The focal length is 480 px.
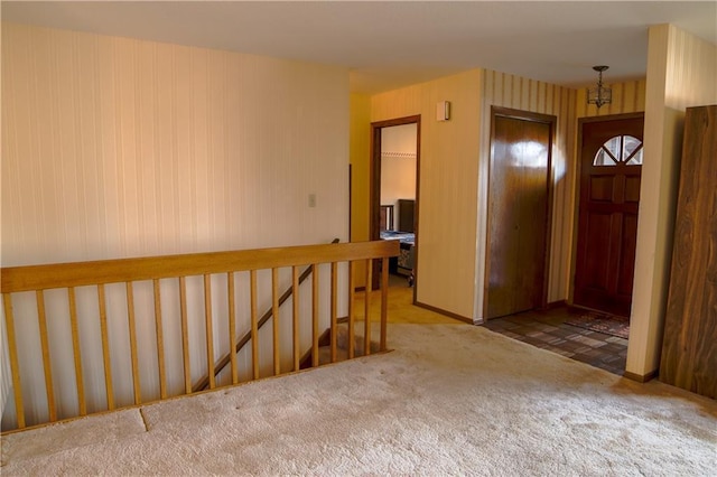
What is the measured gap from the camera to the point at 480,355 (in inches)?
137

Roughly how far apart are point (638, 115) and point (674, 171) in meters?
1.58

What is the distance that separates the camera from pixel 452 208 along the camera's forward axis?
172 inches

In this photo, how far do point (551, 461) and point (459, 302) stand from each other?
2221 millimetres

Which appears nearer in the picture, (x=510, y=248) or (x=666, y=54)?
(x=666, y=54)

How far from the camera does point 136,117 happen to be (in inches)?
127

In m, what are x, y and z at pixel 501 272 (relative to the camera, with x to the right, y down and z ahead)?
(1.33, 0.32, 4.46)

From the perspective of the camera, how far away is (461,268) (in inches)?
170

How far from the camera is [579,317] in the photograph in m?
4.63

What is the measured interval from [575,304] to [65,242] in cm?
462

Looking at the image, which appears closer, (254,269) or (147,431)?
(147,431)

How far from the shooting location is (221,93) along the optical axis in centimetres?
350

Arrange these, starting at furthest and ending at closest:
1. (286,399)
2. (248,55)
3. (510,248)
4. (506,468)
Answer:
1. (510,248)
2. (248,55)
3. (286,399)
4. (506,468)

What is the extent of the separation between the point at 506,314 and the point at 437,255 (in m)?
0.87

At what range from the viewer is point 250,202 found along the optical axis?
12.1 ft

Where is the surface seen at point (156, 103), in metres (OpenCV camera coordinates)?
(-1.38, -0.92, 3.27)

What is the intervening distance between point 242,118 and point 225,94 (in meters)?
0.20

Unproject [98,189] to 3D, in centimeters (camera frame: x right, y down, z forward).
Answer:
(-171, -32, 314)

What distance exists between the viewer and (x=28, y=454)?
2.19 m

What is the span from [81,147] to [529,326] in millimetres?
3800

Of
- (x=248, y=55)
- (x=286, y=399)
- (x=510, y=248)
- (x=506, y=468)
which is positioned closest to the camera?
(x=506, y=468)

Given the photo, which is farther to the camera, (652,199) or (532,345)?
(532,345)

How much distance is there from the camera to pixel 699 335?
291 centimetres
